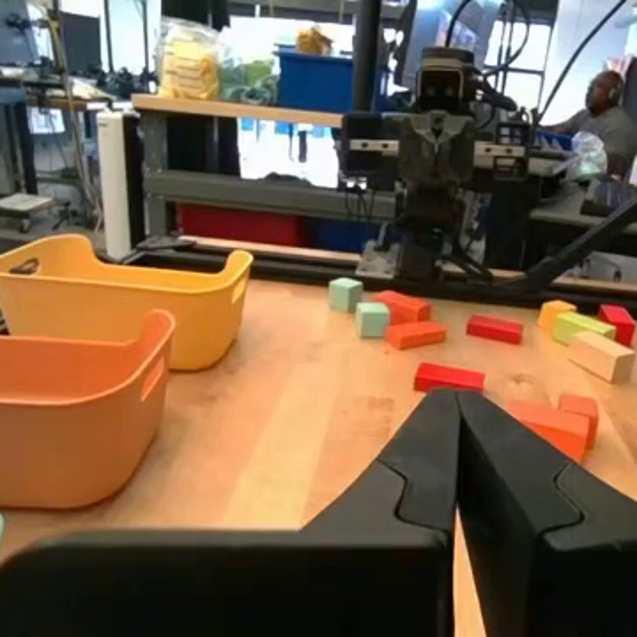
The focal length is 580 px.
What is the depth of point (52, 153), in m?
3.772
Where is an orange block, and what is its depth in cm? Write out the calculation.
Position in the image: (413, 335)
Endpoints: (387, 339), (444, 329)
Apparent span = sqrt((444 - 387)^2 + (339 - 329)^2) = 58 px
Actual span ≈ 5.8 cm
Depth = focal length * actual span / apparent span = 580 * 5.8 / 58 = 58.0 cm
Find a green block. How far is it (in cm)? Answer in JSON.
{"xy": [561, 328], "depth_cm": 61.7}
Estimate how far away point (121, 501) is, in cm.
32.1
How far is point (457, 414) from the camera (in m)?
0.092
